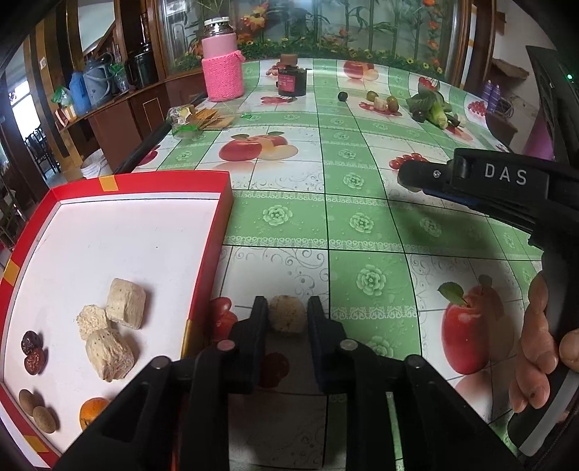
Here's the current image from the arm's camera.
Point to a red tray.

(210, 241)

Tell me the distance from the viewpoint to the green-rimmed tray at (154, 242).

I can't find the green-rimmed tray in this picture.

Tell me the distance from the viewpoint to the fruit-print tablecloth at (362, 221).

0.168 m

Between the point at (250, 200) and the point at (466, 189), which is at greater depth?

the point at (250, 200)

